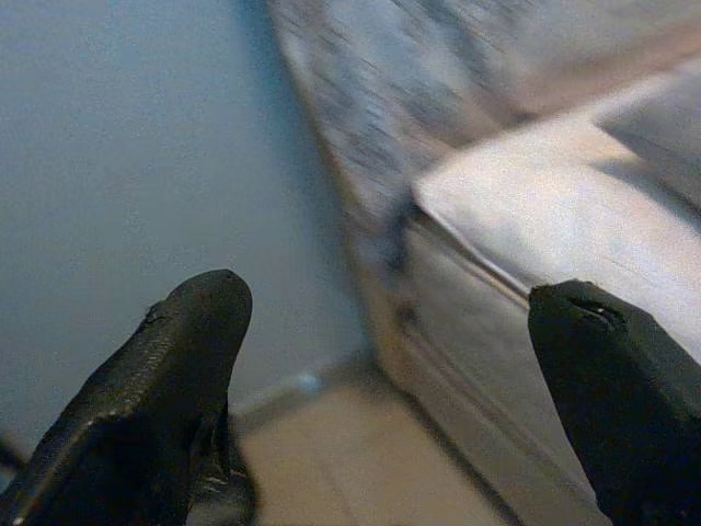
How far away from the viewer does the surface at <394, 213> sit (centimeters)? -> 71.2 cm
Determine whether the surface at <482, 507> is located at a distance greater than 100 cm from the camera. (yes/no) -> no
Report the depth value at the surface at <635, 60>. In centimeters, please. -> 87.9 cm
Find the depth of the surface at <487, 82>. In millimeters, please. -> 755 mm
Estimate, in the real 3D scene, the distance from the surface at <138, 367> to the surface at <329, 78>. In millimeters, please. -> 646 mm
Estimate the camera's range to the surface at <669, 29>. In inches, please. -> 35.3 in
